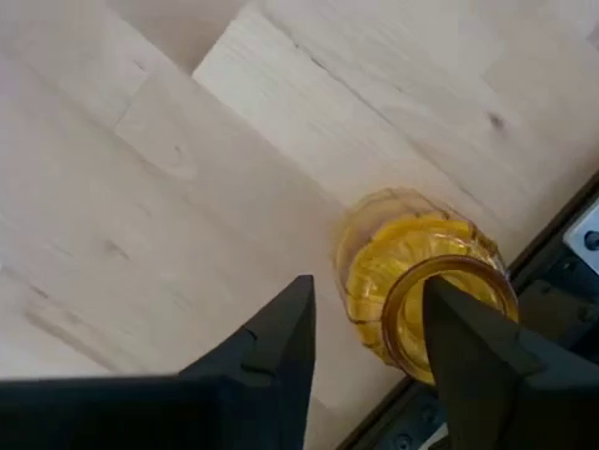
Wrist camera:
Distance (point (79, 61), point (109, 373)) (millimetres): 163
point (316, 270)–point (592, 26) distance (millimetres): 180
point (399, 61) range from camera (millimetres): 192
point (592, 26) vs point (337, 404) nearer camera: point (592, 26)
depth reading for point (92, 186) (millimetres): 216
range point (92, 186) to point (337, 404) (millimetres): 174
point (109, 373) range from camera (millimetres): 235
